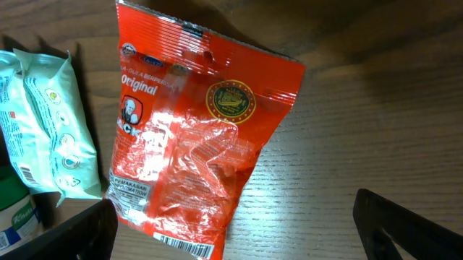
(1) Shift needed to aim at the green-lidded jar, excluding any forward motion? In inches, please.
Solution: Shift it 7.5 inches to the left and 3.9 inches down.
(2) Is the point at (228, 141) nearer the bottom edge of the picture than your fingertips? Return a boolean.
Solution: False.
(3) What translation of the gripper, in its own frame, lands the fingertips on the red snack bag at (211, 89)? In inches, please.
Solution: Using the gripper's own axes, the move from the fingertips to the red snack bag at (211, 89) is 0.4 inches to the left, 1.4 inches up and 2.4 inches forward.
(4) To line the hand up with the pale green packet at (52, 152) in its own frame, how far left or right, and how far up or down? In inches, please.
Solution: The in-plane displacement from the gripper axis to the pale green packet at (52, 152) amounts to 5.7 inches to the left and 1.0 inches down.
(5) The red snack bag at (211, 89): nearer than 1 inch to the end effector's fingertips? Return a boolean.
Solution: false
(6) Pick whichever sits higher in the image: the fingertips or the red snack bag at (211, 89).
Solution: In the image, the red snack bag at (211, 89) appears higher than the fingertips.
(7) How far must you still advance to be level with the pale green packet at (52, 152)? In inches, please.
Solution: 3.6 inches from the fingertips.
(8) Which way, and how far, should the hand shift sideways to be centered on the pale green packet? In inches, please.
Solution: 5.7 inches to the left or so.
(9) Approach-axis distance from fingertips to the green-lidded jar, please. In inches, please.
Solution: 3.3 inches along the approach axis.
